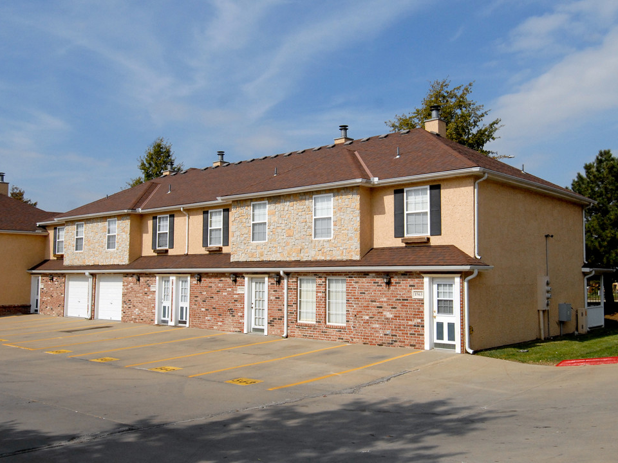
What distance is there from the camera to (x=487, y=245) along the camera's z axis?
16.8m

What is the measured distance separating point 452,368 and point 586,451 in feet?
23.4

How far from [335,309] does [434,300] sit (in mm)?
3733

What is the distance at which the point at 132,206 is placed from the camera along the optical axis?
27.7 m

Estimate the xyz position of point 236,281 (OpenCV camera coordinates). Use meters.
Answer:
(-2.81, 1.94, 21.86)

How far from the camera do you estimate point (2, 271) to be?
32433 millimetres

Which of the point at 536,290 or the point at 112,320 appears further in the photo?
the point at 112,320

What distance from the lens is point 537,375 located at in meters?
12.7

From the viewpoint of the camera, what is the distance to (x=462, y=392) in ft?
37.3

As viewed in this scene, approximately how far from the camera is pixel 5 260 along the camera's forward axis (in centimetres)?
3259

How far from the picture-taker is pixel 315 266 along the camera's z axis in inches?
738

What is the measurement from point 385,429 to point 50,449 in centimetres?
470

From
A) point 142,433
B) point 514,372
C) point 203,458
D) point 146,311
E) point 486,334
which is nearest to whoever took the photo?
point 203,458

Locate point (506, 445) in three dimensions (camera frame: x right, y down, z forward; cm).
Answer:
(258, 280, 728)

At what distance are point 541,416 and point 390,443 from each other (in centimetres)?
281

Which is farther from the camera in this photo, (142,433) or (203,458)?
(142,433)

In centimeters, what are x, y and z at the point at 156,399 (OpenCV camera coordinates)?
(-292, 324, 1085)

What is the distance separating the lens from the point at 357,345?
17.5 meters

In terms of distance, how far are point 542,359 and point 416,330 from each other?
349 centimetres

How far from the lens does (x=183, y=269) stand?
23.7 meters

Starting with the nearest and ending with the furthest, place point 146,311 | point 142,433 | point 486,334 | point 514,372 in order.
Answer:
1. point 142,433
2. point 514,372
3. point 486,334
4. point 146,311

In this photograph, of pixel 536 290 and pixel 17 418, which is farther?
pixel 536 290

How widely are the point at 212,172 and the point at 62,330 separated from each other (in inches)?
425
